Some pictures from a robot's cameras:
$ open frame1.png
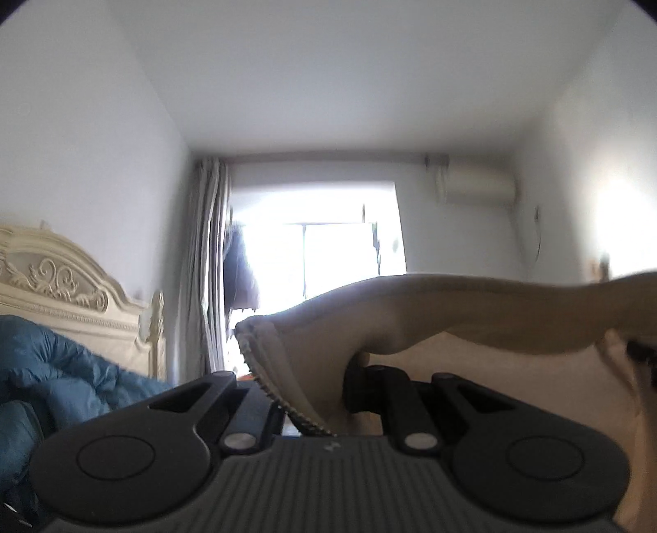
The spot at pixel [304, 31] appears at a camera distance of 4.8 ft.
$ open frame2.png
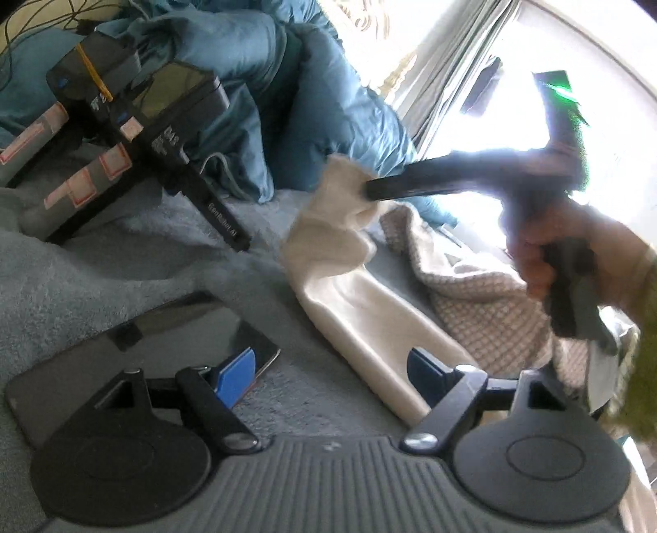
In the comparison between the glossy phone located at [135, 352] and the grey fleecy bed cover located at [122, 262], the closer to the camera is the glossy phone.
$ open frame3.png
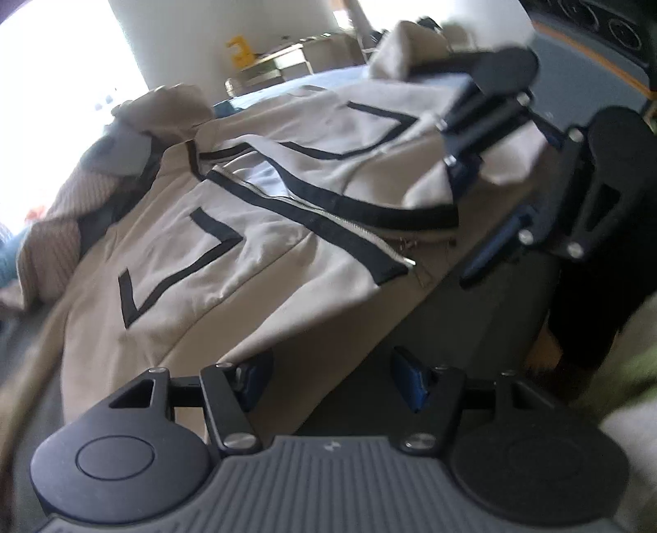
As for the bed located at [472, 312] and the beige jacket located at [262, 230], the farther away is the beige jacket.
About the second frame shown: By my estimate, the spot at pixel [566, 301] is 0.6 ft from the camera.
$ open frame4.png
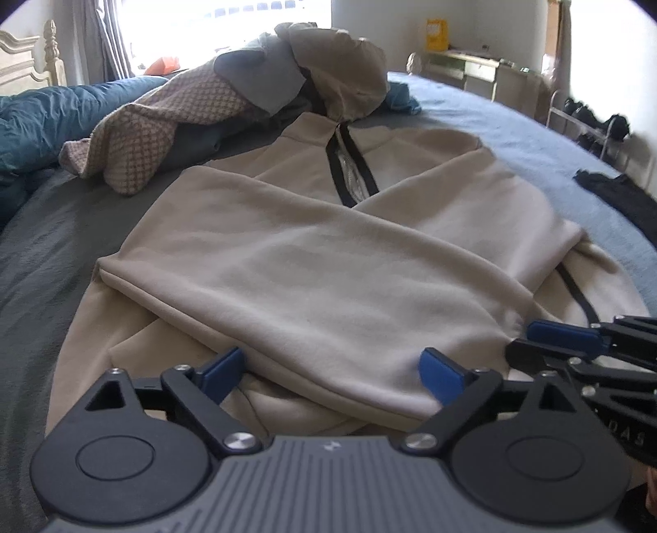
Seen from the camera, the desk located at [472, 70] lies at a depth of 4.8 ft.
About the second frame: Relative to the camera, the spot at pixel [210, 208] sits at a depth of 0.7 ft.
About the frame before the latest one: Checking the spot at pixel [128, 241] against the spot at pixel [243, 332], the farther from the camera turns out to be the spot at pixel [128, 241].
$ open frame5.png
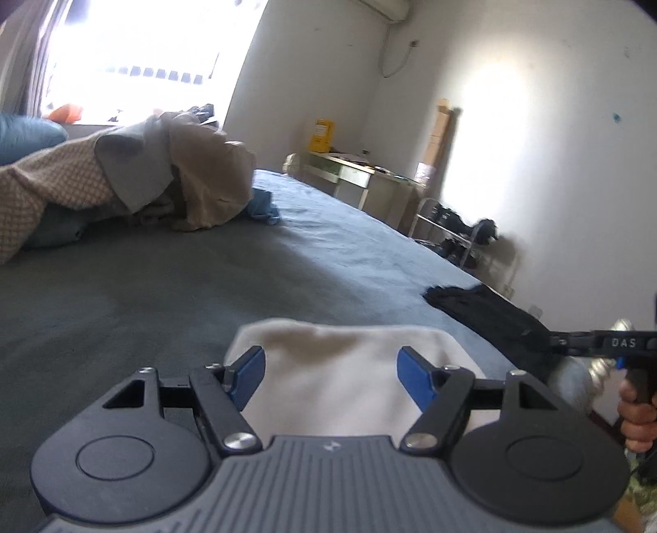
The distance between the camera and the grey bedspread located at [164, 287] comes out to 1.1 ft.
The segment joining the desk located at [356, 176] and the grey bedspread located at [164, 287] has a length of 5.9 ft.
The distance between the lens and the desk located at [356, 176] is 6.4 ft.
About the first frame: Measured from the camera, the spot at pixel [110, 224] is 5.0 ft away.
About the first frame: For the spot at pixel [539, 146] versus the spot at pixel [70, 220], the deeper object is the spot at pixel [539, 146].
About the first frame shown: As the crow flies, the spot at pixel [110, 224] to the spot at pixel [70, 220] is 1.3 ft.
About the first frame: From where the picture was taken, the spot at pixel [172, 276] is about 7.6 ft away.
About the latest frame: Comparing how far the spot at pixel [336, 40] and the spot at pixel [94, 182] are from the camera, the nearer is the spot at pixel [94, 182].
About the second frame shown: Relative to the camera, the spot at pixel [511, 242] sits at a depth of 0.6 ft.
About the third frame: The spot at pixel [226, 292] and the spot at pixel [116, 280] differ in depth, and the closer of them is the spot at pixel [226, 292].
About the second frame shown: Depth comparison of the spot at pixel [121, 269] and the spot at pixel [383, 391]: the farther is the spot at pixel [383, 391].
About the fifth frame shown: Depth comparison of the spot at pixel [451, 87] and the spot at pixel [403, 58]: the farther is the spot at pixel [403, 58].
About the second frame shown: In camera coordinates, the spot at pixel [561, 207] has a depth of 0.5 ft.
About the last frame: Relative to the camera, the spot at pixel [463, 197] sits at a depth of 6.0 ft.
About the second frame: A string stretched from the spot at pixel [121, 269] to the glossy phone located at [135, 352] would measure 0.2 ft.
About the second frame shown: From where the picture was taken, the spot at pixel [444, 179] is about 0.6 ft away.
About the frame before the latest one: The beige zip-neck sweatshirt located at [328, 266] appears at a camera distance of 0.8 ft.
